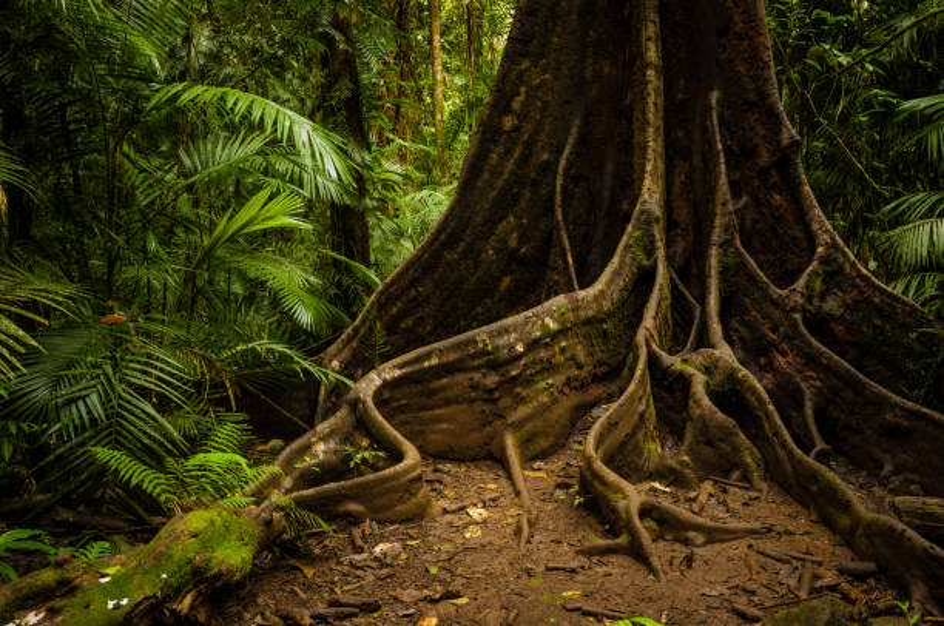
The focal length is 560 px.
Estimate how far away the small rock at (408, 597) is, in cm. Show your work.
Edge pixels: (393, 594), (427, 596)
True size ≈ 13.7 cm
Size in pixels = sqrt((427 - 393)^2 + (596 - 594)^2) = 34 px
Distance from the camera = focal length * true size / size in pixels = 560 * 13.7 / 34 = 225.6 cm
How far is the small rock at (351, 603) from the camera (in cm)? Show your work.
Edge pixels: (328, 599), (381, 607)
True size ≈ 20.7 cm
Size in pixels = sqrt((381 - 328)^2 + (607 - 599)^2) = 54 px
Distance from the camera = focal length * true size / size in pixels = 560 * 20.7 / 54 = 214.7 cm
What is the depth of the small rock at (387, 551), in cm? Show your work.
Edge pixels: (371, 551), (402, 551)
True size ≈ 14.2 cm
Size in pixels = 402 - 371 = 31 px
Distance from the camera = focal length * true size / size in pixels = 560 * 14.2 / 31 = 256.5 cm
